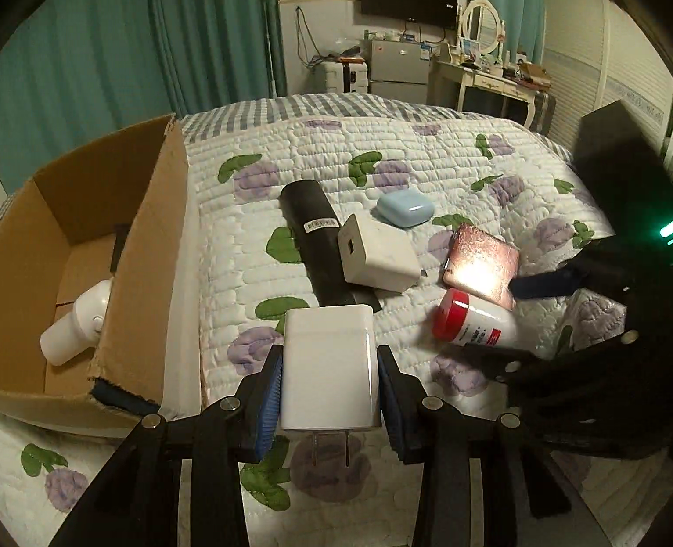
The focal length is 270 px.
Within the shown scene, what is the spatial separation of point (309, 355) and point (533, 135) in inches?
18.78

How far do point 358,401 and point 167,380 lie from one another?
83 mm

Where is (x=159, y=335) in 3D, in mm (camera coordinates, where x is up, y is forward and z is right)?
(-27, 99, -79)

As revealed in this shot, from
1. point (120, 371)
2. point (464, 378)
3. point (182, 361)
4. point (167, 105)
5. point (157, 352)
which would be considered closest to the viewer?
point (120, 371)

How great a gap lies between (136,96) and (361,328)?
191.6 centimetres

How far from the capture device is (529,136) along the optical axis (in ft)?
1.04

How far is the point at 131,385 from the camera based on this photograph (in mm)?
68

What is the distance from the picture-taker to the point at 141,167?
0.609 feet

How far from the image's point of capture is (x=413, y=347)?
6.92 inches

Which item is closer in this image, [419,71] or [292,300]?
[292,300]

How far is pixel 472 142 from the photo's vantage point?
1.005 feet

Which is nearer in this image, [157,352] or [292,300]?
[157,352]

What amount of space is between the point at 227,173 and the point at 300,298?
16.7cm

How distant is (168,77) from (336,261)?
223.8 cm

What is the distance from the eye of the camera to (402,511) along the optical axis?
101 mm

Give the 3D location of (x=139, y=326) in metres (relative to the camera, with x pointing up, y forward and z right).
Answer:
(-0.020, 0.084, -0.077)

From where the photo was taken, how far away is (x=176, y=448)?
0.186 feet

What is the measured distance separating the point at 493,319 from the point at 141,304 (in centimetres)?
19.7

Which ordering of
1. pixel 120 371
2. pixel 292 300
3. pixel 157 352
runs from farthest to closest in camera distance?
pixel 292 300, pixel 157 352, pixel 120 371

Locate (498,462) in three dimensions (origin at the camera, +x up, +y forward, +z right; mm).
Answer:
(-51, 51, 46)

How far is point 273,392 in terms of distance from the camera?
89 millimetres

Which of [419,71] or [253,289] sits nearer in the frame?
[253,289]

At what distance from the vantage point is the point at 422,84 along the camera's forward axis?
141.8 cm
